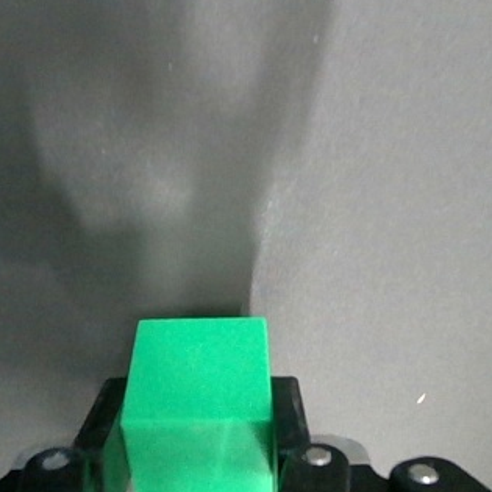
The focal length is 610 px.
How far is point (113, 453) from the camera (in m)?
0.135
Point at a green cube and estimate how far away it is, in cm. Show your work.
Location: (196, 414)
Endpoints: (122, 417), (270, 411)
Span in the image = √((270 - 122)² + (417 - 411)²) = 148 px
Real span ≈ 3.4 cm
Distance = focal length × real span / span in the image = 610 × 3.4 / 148 = 14.0 cm
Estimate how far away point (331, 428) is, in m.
0.223
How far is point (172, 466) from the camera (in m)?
0.142
